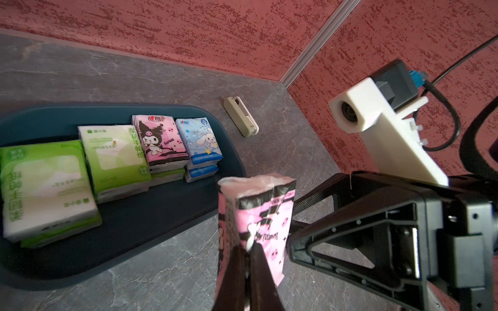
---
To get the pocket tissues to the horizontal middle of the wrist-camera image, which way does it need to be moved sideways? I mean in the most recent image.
right

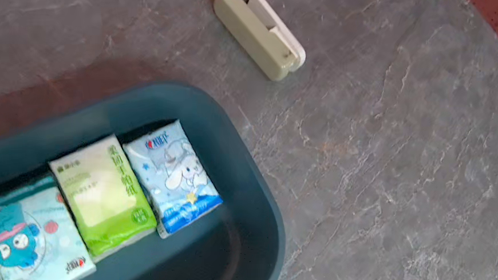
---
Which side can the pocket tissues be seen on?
left

